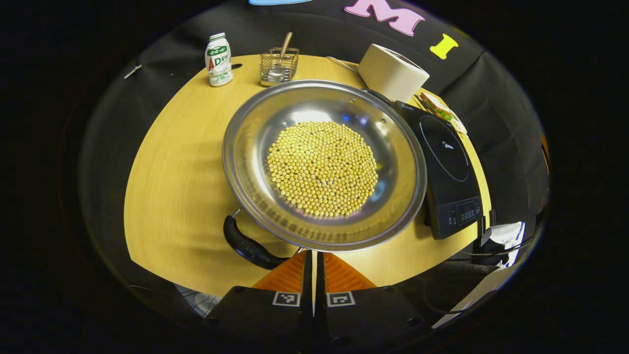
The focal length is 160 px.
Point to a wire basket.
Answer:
[280,66]

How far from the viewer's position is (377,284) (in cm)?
19.3

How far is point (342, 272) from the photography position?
0.098 meters

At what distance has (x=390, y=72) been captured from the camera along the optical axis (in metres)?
0.267

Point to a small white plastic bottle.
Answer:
(218,59)

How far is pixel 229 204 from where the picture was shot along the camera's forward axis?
0.198m

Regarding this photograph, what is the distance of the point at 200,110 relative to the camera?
0.787 ft

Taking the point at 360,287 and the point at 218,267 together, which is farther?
the point at 218,267

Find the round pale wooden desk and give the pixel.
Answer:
[172, 162]

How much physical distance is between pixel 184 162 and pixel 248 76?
307 mm

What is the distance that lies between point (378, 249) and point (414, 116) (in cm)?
32.4

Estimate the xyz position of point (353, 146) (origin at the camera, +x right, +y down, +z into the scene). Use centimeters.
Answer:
(5.7, -6.1, 24.7)

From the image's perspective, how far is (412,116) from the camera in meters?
0.287

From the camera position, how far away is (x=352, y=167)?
23.4 centimetres

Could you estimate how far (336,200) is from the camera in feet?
0.686

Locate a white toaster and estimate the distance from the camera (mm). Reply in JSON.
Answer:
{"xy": [393, 73], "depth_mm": 266}

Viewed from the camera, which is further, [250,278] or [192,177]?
[192,177]

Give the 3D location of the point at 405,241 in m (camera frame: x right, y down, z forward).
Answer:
(0.156, 0.123, 0.230)

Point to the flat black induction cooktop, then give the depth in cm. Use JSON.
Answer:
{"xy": [449, 172], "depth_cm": 24.5}

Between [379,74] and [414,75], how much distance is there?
0.097m

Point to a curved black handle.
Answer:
[248, 246]

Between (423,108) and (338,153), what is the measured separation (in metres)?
0.456

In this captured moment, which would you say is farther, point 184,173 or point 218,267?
point 184,173
